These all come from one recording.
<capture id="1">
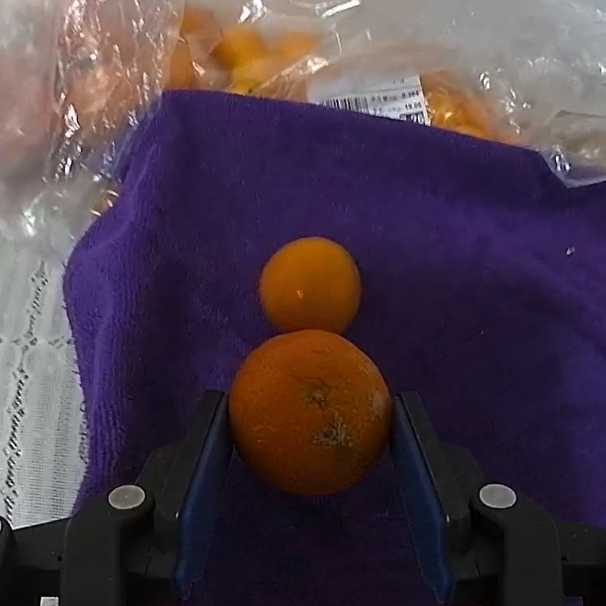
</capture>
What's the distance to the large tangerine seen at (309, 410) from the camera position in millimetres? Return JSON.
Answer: {"answer_mm": 104}
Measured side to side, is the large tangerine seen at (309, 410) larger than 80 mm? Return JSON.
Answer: {"answer": false}
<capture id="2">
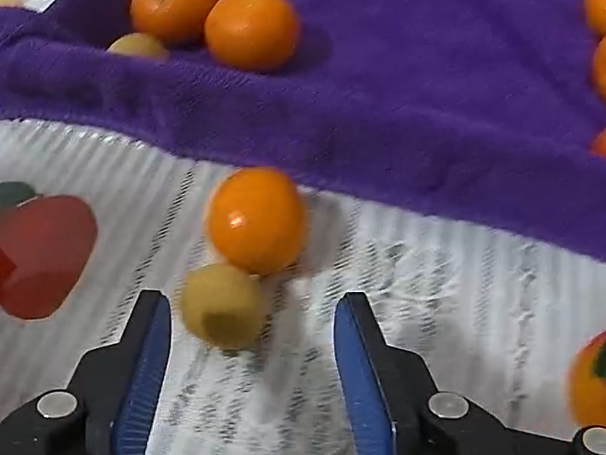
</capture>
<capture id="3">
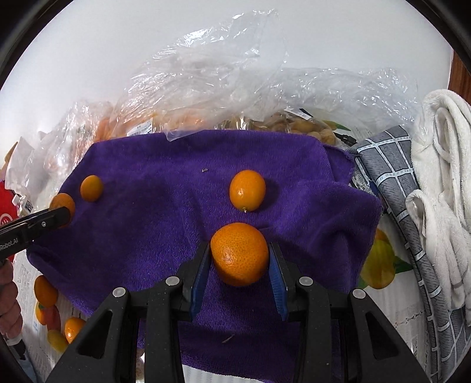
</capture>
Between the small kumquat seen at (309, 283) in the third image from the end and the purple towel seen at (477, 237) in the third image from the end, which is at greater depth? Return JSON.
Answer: {"answer": "purple towel"}
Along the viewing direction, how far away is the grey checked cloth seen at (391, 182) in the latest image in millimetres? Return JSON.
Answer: {"answer_mm": 135}
